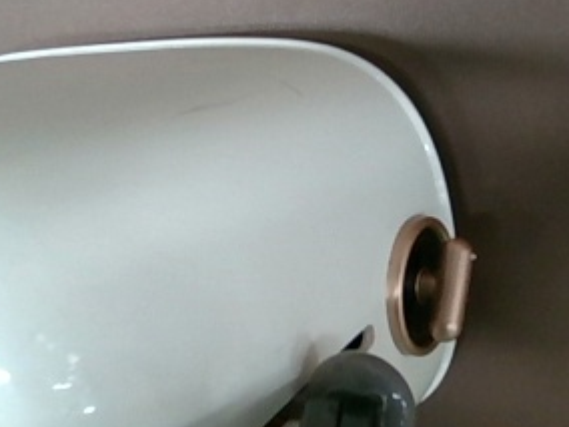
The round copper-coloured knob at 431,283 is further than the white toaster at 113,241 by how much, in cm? 6.6
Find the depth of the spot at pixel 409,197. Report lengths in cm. 21.3
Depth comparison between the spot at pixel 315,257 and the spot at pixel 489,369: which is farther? spot at pixel 489,369
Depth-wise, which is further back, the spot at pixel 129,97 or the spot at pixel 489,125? spot at pixel 489,125
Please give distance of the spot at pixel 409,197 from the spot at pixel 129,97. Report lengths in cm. 7.8
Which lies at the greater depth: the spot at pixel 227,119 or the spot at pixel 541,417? spot at pixel 541,417
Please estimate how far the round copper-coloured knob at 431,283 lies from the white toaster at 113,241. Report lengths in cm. 9.8
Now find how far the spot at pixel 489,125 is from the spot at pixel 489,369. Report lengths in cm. 8.7
